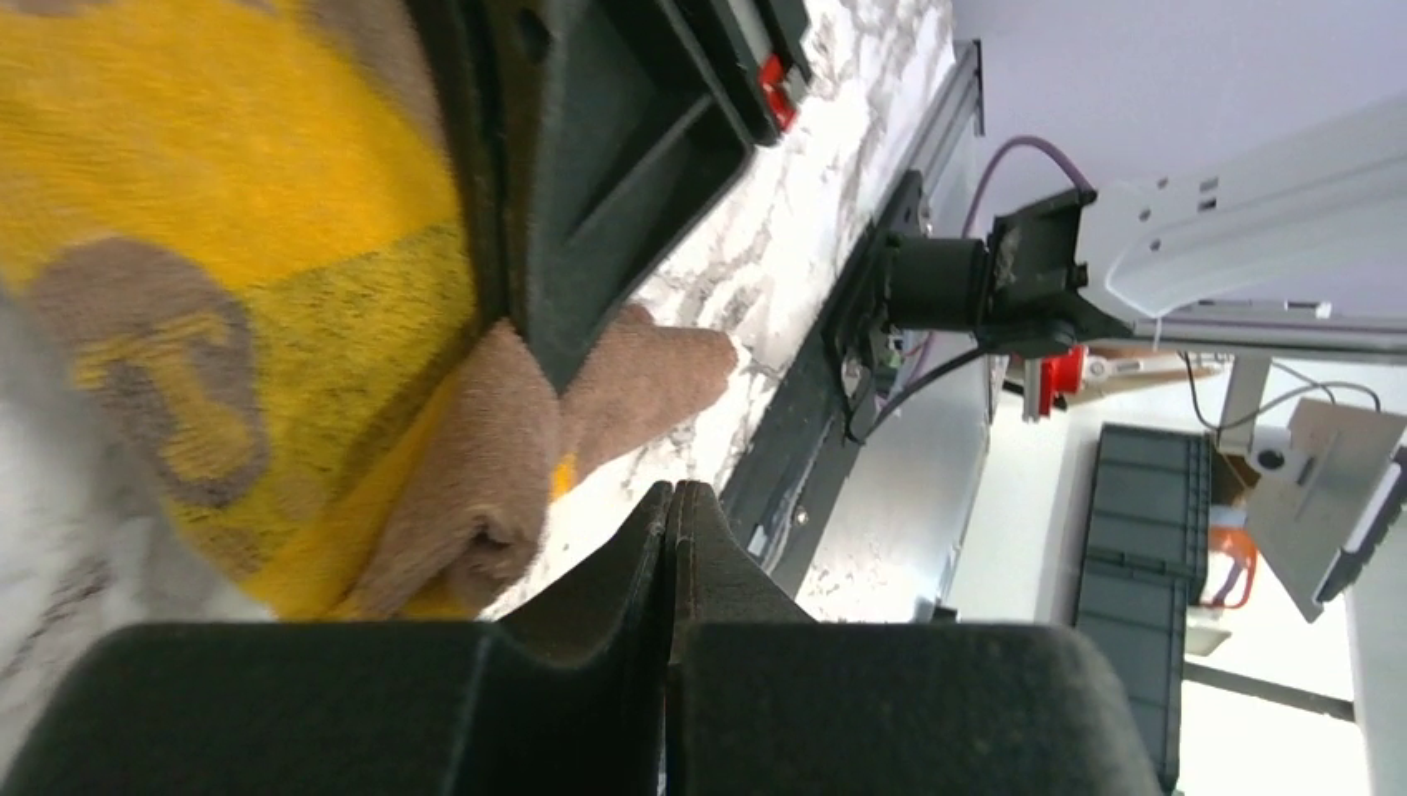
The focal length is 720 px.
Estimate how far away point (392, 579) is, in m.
0.124
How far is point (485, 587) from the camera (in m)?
0.127
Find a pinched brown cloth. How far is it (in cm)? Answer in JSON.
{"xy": [236, 269], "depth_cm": 12.2}
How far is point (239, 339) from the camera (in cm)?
12.3
